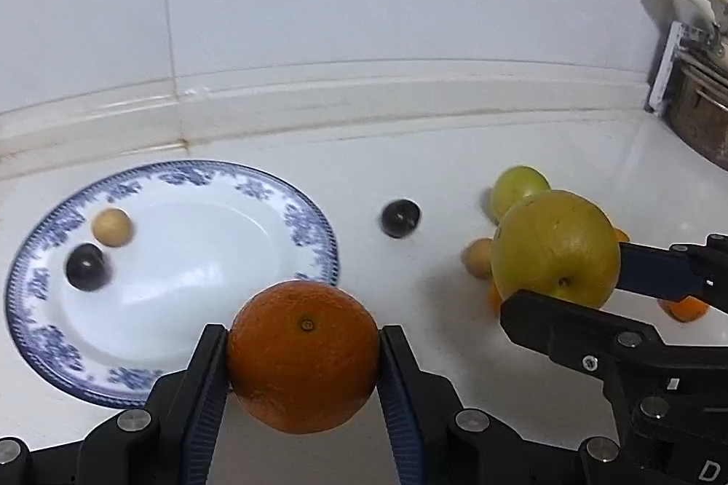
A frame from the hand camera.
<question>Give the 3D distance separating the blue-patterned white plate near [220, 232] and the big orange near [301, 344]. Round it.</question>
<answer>Somewhere around 22 centimeters.</answer>
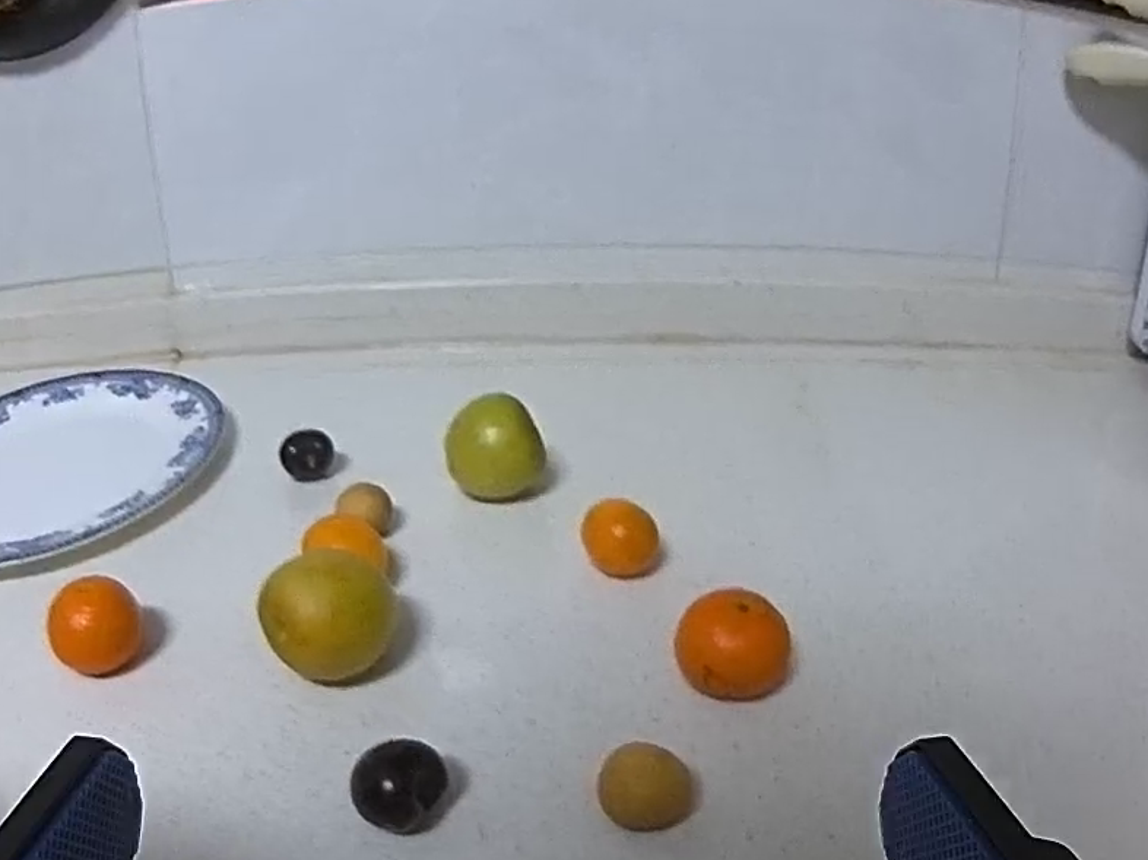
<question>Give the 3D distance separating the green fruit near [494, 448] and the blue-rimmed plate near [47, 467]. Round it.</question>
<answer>Somewhere around 27 centimeters.</answer>
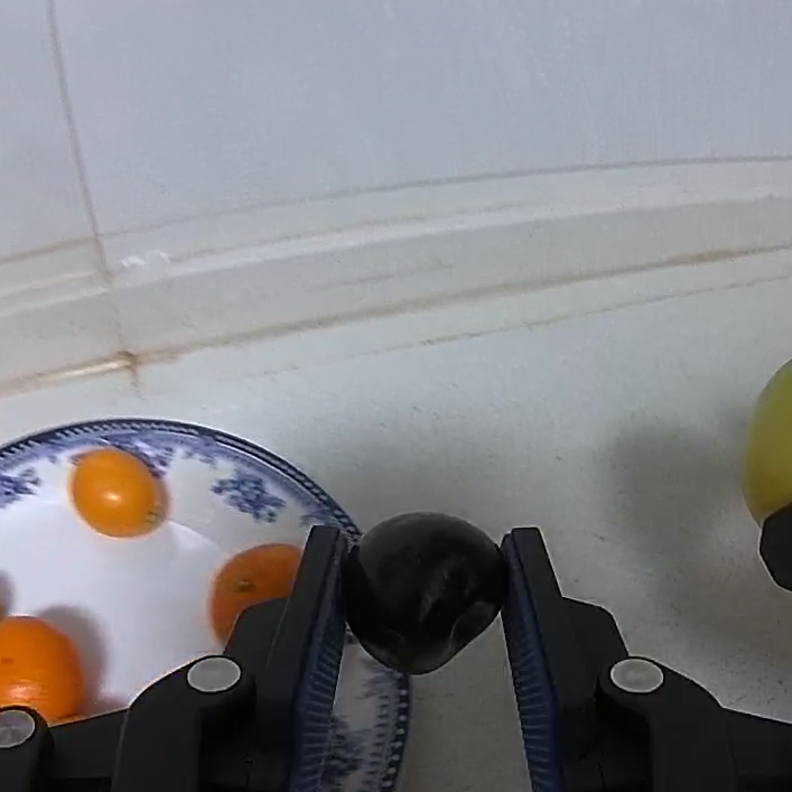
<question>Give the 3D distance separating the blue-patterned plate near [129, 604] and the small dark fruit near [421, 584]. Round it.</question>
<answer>Somewhere around 17 centimeters.</answer>
